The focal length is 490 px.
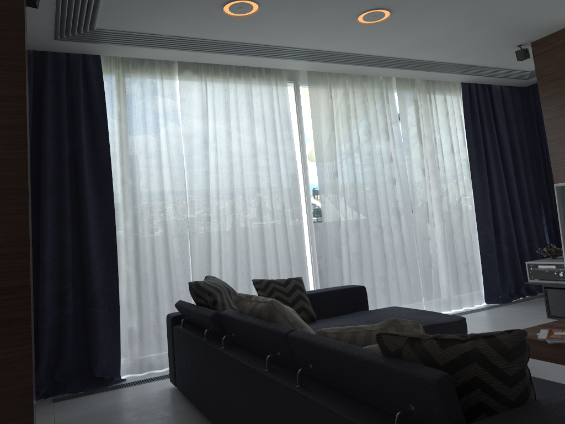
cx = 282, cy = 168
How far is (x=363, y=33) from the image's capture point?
4023mm

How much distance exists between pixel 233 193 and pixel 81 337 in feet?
5.38

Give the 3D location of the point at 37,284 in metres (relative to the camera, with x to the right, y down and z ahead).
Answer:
(-1.79, 0.85, 3.57)

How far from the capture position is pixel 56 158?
373 cm

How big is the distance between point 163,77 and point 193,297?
2091mm

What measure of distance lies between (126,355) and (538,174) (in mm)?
5176

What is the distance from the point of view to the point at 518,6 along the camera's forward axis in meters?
3.77

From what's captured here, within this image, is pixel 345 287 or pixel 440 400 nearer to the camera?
pixel 440 400

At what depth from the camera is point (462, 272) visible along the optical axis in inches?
211

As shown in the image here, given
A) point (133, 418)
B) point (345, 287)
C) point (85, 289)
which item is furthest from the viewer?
point (345, 287)

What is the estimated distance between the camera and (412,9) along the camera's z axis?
11.9 ft

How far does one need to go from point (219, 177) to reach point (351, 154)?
4.56ft

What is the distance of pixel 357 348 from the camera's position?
1.53m

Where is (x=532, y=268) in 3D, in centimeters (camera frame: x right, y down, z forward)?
(239, 96, 465)

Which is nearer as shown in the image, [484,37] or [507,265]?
[484,37]

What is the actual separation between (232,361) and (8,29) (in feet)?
6.02

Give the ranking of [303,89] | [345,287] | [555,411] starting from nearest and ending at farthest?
[555,411] < [345,287] < [303,89]

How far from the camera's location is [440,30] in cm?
409

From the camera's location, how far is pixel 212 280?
329 centimetres

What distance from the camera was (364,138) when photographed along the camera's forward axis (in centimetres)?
507

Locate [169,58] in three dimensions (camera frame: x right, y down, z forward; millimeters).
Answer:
(-966, -939, 4154)

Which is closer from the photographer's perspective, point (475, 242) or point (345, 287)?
point (345, 287)

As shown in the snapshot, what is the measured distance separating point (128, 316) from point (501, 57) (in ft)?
14.0
